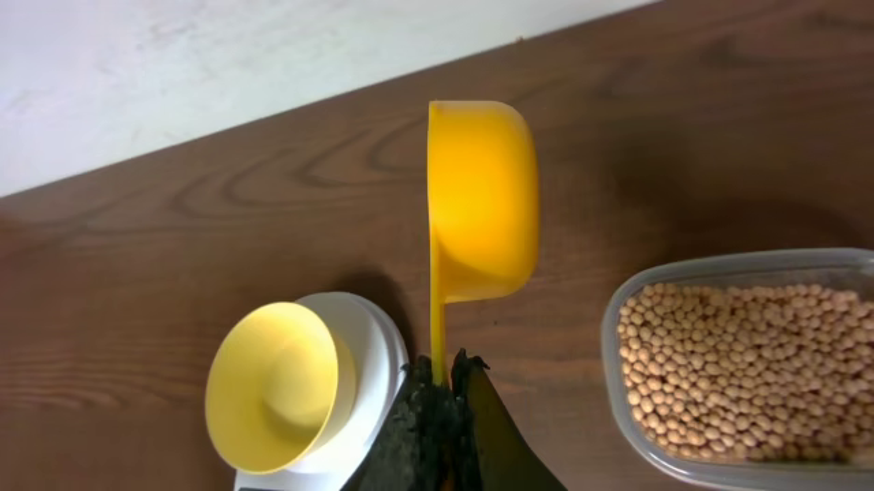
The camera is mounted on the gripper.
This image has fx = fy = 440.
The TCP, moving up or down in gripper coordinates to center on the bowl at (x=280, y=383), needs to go 18.4cm down.
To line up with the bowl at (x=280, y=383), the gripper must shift left.
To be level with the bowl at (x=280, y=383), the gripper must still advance 20.8cm.
